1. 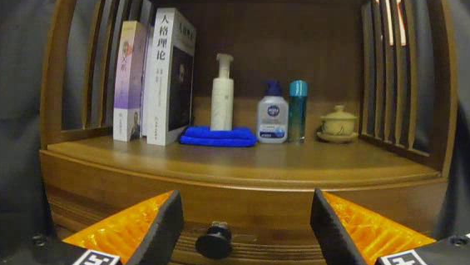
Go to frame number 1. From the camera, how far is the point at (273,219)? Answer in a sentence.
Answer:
It's about 30.0 centimeters away.
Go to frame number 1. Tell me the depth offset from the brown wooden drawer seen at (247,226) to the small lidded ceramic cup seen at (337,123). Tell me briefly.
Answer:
Roughly 28.5 centimeters farther from the camera.
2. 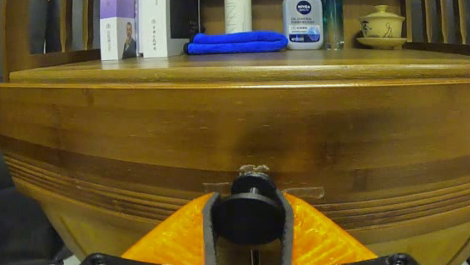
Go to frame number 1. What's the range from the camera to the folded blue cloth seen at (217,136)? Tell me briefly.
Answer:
About 54.8 centimeters.
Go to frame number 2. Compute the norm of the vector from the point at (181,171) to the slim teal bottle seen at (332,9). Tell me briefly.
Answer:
Around 42.3 centimeters.
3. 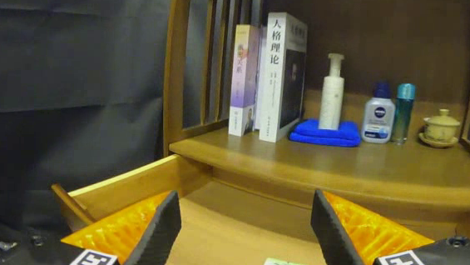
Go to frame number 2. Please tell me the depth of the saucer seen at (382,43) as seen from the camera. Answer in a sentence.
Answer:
The saucer seen at (382,43) sits about 42.0 centimeters away.
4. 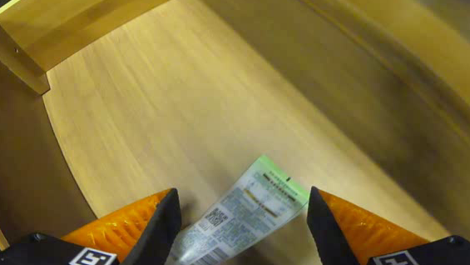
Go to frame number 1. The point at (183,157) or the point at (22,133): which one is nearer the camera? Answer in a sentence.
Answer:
Pretty sure it's the point at (183,157).
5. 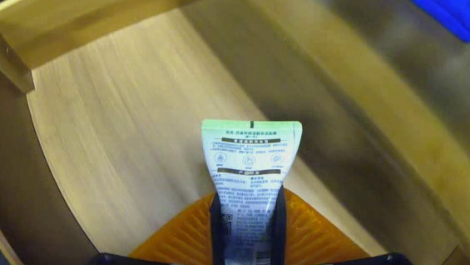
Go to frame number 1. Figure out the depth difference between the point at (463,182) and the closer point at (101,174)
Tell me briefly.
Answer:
About 39.6 centimeters.
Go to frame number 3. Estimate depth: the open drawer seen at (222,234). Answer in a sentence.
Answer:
I'd say 38.6 centimeters.
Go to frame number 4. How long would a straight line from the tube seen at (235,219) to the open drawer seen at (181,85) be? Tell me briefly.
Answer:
About 13.3 centimeters apart.
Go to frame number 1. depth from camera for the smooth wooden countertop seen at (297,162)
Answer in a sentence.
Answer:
It's 40.6 centimeters away.
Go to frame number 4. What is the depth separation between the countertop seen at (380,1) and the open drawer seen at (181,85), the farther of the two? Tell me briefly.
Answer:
Estimated 11.0 centimeters.
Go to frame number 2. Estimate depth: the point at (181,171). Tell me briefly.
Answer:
18.1 centimeters.
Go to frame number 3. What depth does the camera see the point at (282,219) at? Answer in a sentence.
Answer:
The point at (282,219) sits about 42.3 centimeters away.
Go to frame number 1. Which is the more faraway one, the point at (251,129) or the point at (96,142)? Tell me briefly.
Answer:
The point at (251,129).
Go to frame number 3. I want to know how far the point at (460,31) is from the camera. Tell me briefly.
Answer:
Looks like 41.8 centimeters.
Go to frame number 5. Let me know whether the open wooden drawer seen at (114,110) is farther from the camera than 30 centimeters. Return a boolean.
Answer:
False
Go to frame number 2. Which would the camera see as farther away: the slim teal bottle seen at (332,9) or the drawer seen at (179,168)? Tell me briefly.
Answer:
Looks like the slim teal bottle.
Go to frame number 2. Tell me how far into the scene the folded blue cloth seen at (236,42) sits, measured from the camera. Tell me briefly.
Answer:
Close to 38.6 centimeters.
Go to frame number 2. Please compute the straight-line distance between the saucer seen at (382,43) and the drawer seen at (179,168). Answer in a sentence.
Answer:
It comes to 44.0 centimeters.
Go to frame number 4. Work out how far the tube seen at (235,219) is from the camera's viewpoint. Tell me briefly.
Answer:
Around 18.6 centimeters.
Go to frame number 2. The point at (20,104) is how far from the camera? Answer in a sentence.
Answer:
The point at (20,104) sits about 19.7 centimeters away.
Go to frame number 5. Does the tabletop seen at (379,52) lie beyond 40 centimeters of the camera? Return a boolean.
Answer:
False
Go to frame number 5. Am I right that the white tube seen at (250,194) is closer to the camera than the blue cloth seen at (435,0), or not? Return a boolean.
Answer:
True
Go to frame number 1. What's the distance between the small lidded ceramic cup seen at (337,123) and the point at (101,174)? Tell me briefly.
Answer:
approx 49.3 centimeters
